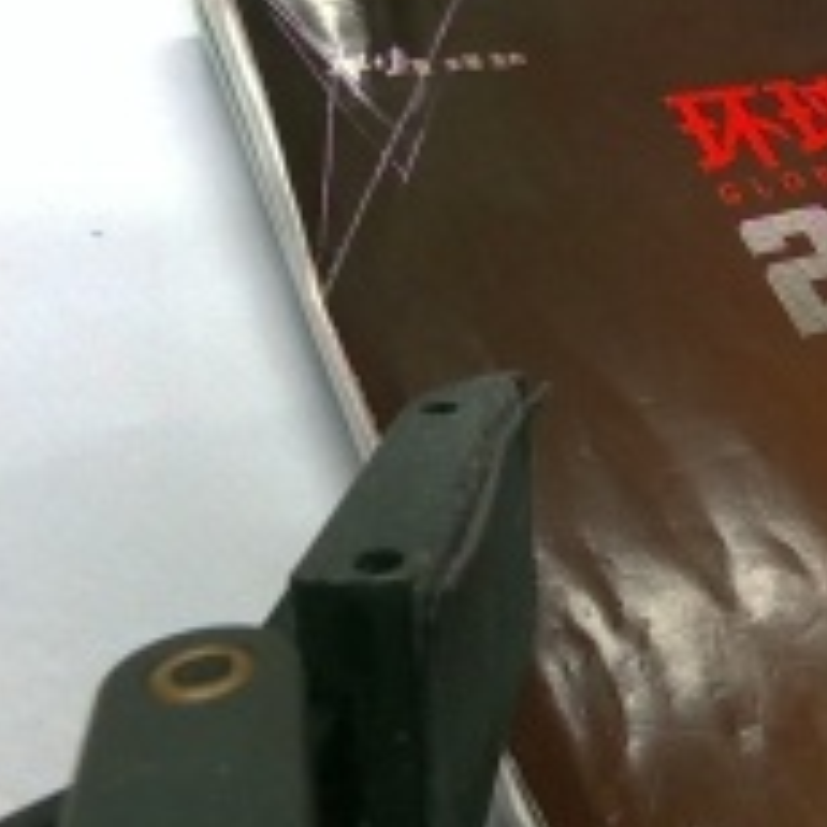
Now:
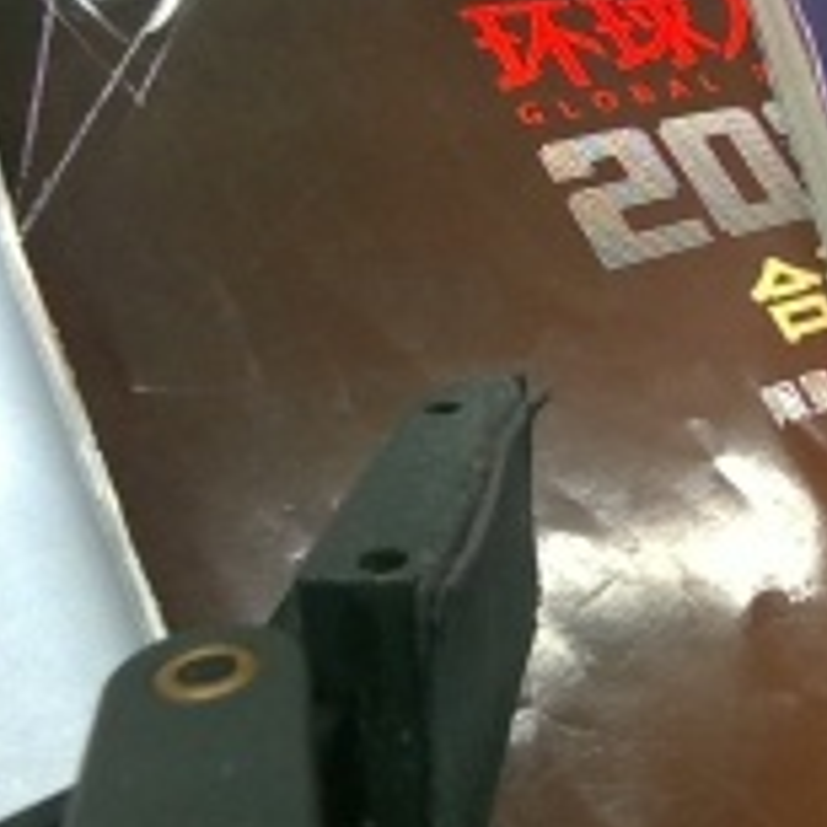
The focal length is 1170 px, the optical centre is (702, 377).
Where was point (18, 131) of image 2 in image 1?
[316, 205]
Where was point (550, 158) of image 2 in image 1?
[748, 233]
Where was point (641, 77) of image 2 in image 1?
[823, 160]
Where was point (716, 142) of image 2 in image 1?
out of view
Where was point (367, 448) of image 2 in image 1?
[609, 490]
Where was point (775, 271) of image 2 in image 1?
out of view
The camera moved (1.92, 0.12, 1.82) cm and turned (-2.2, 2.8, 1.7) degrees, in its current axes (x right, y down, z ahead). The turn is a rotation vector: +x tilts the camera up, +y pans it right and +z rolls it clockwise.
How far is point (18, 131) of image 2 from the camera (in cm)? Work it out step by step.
In image 1: (316, 205)
Lens distortion: small
Without the rotation = (316, 205) rotated by (2.2, -2.8, -1.7) degrees = (243, 168)
Disparity in x = 243 - 18 = 225 px
Pixels from centre = 243 - 702 = -459 px
Depth = (focal length * move right - pixels from centre * move ahead) / disparity = (1170 * 1.92 - (-459) * 1.82) / 225 = (2246.4 - (-835.38)) / 225 = 3081.78 / 225 = 13.7 cm
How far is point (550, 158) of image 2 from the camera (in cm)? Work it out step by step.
In image 1: (748, 233)
Lens distortion: small
Without the rotation = (748, 233) rotated by (2.2, -2.8, -1.7) degrees = (686, 187)
Disparity in x = 686 - 550 = 136 px
Pixels from centre = 686 - 702 = -16 px
Depth = (focal length * move right - pixels from centre * move ahead) / disparity = (1170 * 1.92 - (-16) * 1.82) / 136 = (2246.4 - (-29.12)) / 136 = 2275.52 / 136 = 16.7 cm
